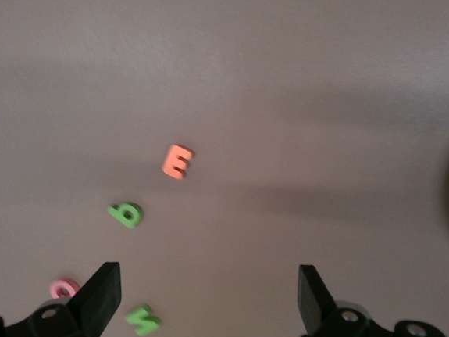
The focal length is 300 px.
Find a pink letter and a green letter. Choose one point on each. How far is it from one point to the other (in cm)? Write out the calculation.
Pink letter: at (65, 288), depth ≈ 36.3 cm
Green letter: at (126, 213), depth ≈ 32.5 cm
Offset in the image plane ≈ 13.1 cm
Depth offset = 36.3 - 32.5 = 3.8 cm
Total distance = sqrt(offset in the image plane^2 + depth offset^2) = sqrt(13.1^2 + 3.8^2) = 13.6 cm
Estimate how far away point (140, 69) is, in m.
0.29
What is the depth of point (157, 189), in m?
0.32
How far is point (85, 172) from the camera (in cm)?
32.0
